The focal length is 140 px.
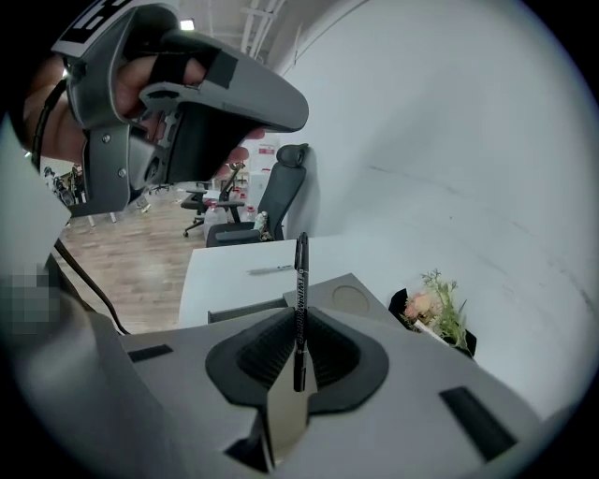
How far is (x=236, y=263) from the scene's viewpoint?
0.37m

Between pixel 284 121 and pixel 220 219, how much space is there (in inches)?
63.76

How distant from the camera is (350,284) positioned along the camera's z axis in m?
0.30

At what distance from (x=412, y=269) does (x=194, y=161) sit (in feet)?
1.78

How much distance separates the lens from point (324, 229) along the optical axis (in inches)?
31.32

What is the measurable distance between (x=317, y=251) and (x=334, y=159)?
0.49 m

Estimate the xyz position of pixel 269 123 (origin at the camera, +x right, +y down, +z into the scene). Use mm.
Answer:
(-21, -75, 78)

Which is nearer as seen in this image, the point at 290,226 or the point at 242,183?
the point at 290,226

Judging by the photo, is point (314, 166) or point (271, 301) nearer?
point (271, 301)

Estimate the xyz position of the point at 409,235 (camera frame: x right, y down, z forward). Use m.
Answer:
(0.338, -0.006, 0.377)

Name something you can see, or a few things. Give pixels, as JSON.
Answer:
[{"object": "pen", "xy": [300, 276]}]

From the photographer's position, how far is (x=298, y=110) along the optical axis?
84mm

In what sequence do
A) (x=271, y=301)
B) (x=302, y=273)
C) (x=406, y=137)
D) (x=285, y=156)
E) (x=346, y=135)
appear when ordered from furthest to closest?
(x=285, y=156)
(x=346, y=135)
(x=406, y=137)
(x=271, y=301)
(x=302, y=273)

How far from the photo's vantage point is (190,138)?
0.07m

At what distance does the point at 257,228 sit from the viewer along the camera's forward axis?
41.93 inches

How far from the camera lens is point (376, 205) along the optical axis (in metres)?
0.48

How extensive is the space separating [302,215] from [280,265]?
67.5 centimetres

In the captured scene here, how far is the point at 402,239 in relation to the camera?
0.40m
